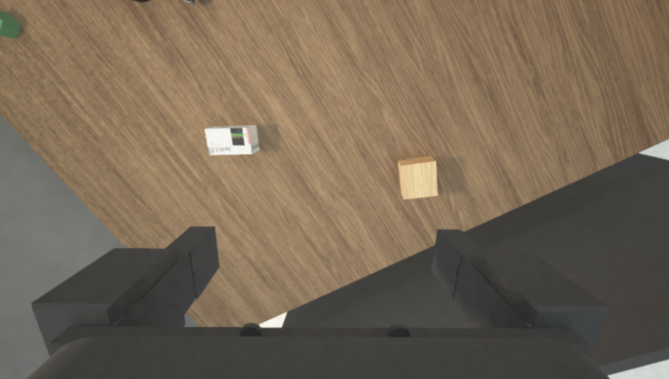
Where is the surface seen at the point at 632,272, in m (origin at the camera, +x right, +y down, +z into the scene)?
(0.470, 0.131, 0.432)

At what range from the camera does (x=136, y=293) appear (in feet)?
0.248

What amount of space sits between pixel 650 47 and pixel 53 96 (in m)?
0.894

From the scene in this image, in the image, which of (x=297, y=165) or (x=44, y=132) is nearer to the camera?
(x=297, y=165)

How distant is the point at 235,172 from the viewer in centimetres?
47.8

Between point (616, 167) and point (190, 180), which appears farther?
point (616, 167)

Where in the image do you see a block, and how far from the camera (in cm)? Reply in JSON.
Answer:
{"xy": [418, 177], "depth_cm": 41.1}

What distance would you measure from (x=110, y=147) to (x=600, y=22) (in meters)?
0.764

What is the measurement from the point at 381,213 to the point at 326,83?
0.230 meters

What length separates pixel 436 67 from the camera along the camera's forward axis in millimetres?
389

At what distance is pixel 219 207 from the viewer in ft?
1.658

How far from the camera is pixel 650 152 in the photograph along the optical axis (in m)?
0.953

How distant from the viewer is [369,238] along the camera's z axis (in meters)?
0.492

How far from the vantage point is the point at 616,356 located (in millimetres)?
359

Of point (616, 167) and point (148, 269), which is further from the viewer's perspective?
point (616, 167)

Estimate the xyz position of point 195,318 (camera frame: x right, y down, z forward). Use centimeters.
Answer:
(-30.8, 28.7, 60.8)

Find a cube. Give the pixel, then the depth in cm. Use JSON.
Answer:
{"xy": [5, 24], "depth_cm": 41.5}

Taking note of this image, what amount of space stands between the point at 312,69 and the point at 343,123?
0.299ft

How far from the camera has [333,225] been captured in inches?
19.34

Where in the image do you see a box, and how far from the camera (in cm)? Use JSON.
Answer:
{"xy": [232, 140], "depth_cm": 42.4}
